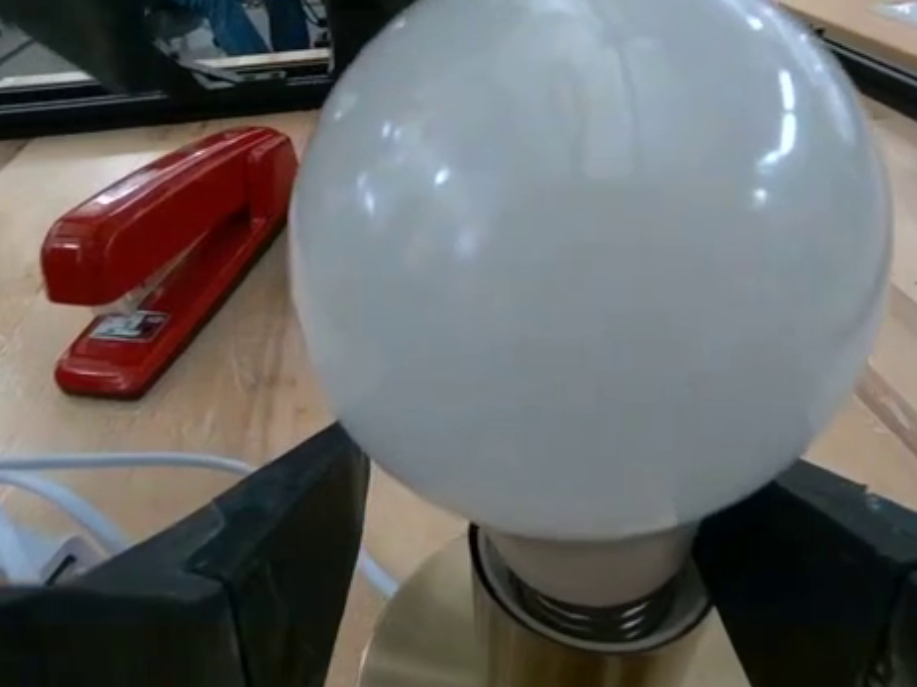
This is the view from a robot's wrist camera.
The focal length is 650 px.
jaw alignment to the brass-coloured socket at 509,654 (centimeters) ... 0.3 left / 2.1 down
